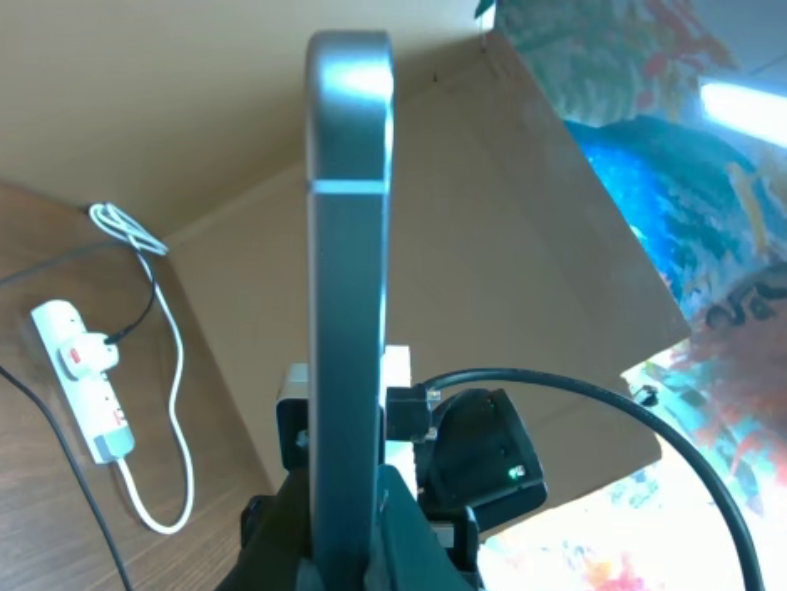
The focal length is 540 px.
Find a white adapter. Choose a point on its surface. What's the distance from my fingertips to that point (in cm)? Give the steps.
Where the fingertips would meet: pixel (338, 494), depth: about 9.5 cm
White adapter: pixel (84, 357), depth: about 61.3 cm
Ahead = object depth - fingertip depth = 61.3 - 9.5 = 51.8 cm
Right of the fingertips: about -29.4 cm
Down from the fingertips: about 2.9 cm
Total distance = sqrt(ahead^2 + right^2 + down^2) = sqrt(51.8^2 + (-29.4)^2 + 2.9^2) = 59.6 cm
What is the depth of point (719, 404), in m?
2.139
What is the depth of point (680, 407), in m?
2.171
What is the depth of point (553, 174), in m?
0.939
